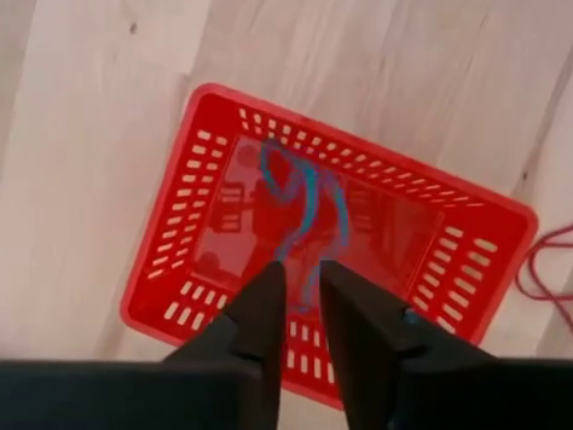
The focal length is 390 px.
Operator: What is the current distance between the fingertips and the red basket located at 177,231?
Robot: 100 millimetres
